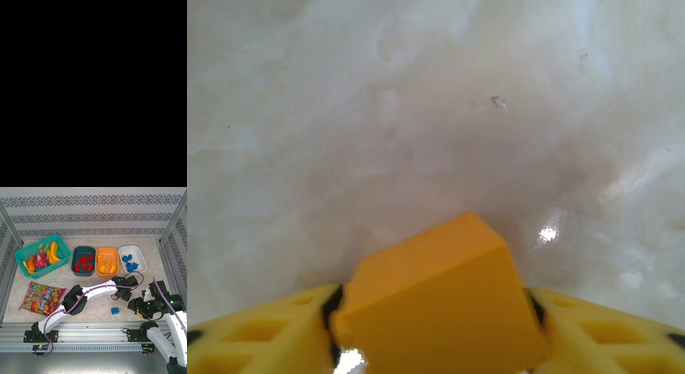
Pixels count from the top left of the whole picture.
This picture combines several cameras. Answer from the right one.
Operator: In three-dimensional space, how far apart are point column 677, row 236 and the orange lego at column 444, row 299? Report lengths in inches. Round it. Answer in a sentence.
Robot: The vector from point column 677, row 236 to the orange lego at column 444, row 299 has a length of 4 in.
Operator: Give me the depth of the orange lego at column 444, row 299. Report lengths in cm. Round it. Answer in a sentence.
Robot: The estimated depth of the orange lego at column 444, row 299 from the camera is 6 cm.
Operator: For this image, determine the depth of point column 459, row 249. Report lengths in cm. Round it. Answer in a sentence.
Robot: Looking through the camera, point column 459, row 249 is about 7 cm away.
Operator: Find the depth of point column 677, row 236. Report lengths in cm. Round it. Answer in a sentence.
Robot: Point column 677, row 236 appears at a camera distance of 10 cm.
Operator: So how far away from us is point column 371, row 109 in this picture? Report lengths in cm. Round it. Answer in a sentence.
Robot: Looking through the camera, point column 371, row 109 is about 9 cm away.
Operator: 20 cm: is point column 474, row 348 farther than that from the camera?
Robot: No
